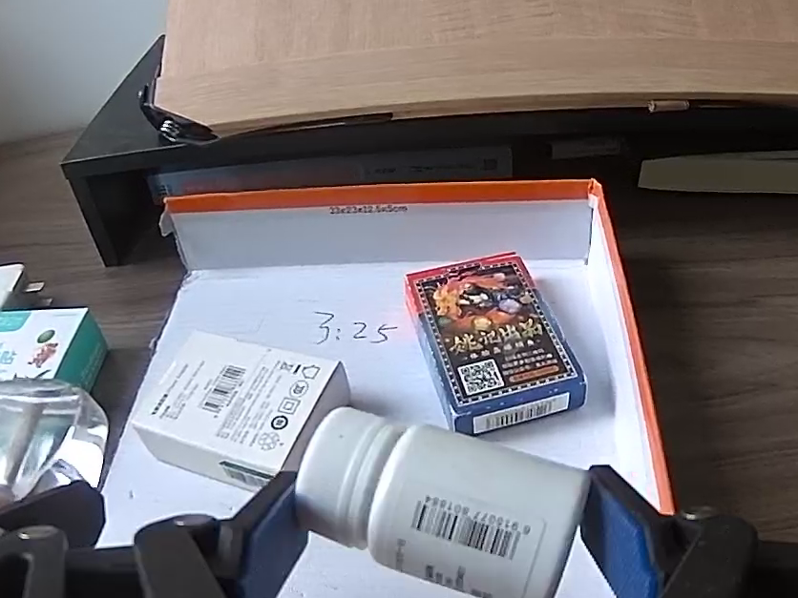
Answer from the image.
<question>Does the white pill bottle come in wider than 2 inches?</question>
<answer>No</answer>
<question>In terms of the image's left and right, which way does the white pill bottle go to reach the white carton at 239,414?</question>
<answer>Left</answer>
<question>What is the depth of the white pill bottle relative to the white carton at 239,414, as seen from the camera: closer or farther?</question>
<answer>Closer</answer>
